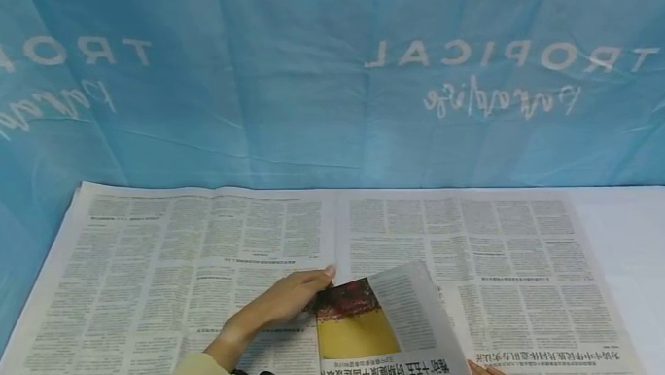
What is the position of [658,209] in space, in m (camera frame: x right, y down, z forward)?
(0.534, 0.039, 0.725)

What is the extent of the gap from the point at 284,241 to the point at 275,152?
0.486 ft

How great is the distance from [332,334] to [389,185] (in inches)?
11.87

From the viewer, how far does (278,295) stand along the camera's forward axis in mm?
502

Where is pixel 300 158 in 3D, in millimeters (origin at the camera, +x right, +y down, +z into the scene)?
(-48, -46, 714)

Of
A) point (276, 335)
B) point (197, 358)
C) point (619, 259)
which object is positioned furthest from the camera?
point (619, 259)

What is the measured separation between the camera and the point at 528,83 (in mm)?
635

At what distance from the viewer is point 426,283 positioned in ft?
1.559

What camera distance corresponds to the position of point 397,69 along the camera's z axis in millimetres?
618

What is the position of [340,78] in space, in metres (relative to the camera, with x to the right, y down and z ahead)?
(0.011, -0.152, 0.621)

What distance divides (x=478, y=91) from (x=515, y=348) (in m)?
0.383

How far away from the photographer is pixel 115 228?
0.688 metres

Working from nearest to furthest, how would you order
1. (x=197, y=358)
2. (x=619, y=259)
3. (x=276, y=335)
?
(x=197, y=358) → (x=276, y=335) → (x=619, y=259)

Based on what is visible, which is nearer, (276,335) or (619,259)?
(276,335)

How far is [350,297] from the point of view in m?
0.552

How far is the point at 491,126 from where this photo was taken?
690 millimetres

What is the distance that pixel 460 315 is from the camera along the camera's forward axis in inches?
22.70

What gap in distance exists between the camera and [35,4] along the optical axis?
547 mm

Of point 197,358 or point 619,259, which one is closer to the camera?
point 197,358

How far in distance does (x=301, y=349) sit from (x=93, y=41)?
46.5cm

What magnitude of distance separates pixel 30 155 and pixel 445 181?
596 millimetres

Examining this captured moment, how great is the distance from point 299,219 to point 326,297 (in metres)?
0.159

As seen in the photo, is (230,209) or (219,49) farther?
(230,209)
